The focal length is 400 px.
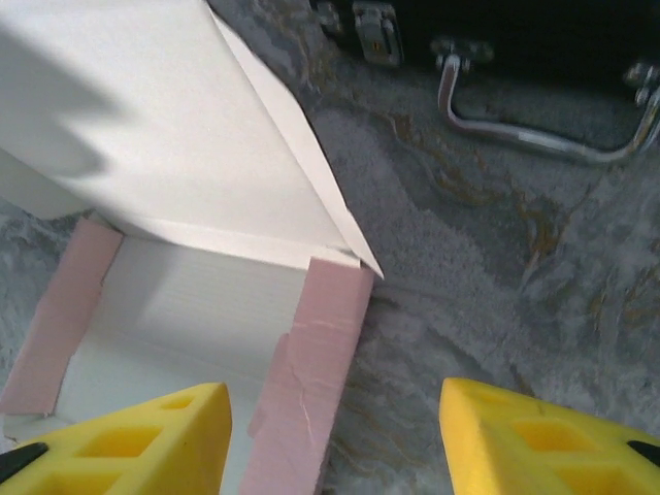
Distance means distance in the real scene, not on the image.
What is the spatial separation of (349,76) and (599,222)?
0.176 m

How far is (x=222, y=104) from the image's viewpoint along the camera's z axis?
0.395 feet

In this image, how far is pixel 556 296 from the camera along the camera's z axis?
0.188 m

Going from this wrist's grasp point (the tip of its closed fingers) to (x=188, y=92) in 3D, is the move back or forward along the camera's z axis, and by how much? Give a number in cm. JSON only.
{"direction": "forward", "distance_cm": 2.7}

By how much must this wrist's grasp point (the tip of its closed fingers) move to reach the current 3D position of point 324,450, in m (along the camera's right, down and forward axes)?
(-0.004, 0.051, 0.077)

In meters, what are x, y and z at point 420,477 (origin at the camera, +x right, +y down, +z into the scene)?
(0.041, 0.106, 0.184)

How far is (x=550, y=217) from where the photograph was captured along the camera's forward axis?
200 millimetres

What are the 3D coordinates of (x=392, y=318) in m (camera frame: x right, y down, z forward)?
(0.032, 0.037, 0.211)

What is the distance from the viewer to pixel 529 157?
214 mm

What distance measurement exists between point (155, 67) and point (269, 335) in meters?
0.156

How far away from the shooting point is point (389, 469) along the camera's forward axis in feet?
0.620

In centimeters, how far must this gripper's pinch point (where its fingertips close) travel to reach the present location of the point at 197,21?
9.5

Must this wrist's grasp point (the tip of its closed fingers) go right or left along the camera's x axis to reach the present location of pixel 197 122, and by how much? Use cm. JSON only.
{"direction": "left", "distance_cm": 4.6}

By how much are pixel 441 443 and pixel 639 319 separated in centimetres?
10.3

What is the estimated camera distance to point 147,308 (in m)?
0.268

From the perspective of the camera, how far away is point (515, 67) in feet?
0.696

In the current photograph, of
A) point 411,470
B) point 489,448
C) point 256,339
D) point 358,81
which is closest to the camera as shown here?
point 489,448

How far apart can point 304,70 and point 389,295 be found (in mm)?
177

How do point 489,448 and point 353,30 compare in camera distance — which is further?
point 353,30

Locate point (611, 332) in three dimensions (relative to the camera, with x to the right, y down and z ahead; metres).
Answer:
(0.124, 0.037, 0.176)

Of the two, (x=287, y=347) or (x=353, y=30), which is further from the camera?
(x=353, y=30)

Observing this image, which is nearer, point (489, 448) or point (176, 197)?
point (489, 448)

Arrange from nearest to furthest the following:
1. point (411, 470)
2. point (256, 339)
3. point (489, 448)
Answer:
point (489, 448)
point (411, 470)
point (256, 339)

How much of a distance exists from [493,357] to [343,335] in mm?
72

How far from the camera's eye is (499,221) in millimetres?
208

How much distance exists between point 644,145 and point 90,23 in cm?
22.3

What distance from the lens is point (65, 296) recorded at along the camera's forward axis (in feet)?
0.895
